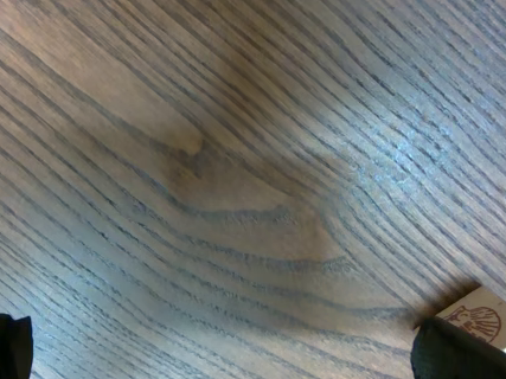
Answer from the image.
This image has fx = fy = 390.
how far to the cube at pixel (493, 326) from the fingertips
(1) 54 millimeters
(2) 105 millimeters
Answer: 2
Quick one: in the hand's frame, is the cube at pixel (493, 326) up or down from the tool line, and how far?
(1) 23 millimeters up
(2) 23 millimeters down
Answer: 2
